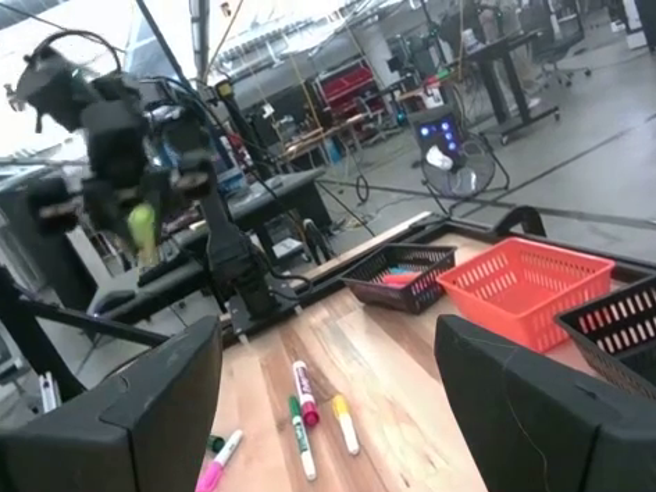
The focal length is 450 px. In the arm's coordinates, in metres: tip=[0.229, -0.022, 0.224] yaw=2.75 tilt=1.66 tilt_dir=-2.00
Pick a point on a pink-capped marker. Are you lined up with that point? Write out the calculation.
Pink-capped marker: at (230, 449)
Going straight down, the gripper lands: below the image
Error right in the image ≈ -0.179 m
Error up in the image ≈ 0.326 m
Image right, in the arm's axes = (cos(yaw), sin(yaw)) = (cos(2.75), sin(2.75)) = (-0.924, 0.382)
Image up, in the arm's axes = (-sin(yaw), cos(yaw)) = (-0.382, -0.924)
Move = error right × image right + error up × image up = -0.179 × (-0.924, 0.382) + 0.326 × (-0.382, -0.924) = (0.041, -0.370) m
New position = tip + move = (0.229, -0.022) + (0.041, -0.370) = (0.270, -0.392) m
Length of the move = √(0.041² + (-0.370)²) = 0.372 m
Lined up (within 0.02 m)? 0.372 ≥ 0.02, so no
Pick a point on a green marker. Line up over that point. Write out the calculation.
Green marker: at (303, 445)
Going straight down, the gripper lands: below the image
Error right in the image ≈ -0.090 m
Error up in the image ≈ 0.283 m
Image right, in the arm's axes = (cos(yaw), sin(yaw)) = (cos(2.75), sin(2.75)) = (-0.924, 0.382)
Image up, in the arm's axes = (-sin(yaw), cos(yaw)) = (-0.382, -0.924)
Move = error right × image right + error up × image up = -0.090 × (-0.924, 0.382) + 0.283 × (-0.382, -0.924) = (-0.025, -0.296) m
New position = tip + move = (0.229, -0.022) + (-0.025, -0.296) = (0.204, -0.318) m
Length of the move = √((-0.025)² + (-0.296)²) = 0.297 m
Lined up before moving (within 0.02 m)? 0.297 ≥ 0.02, so no
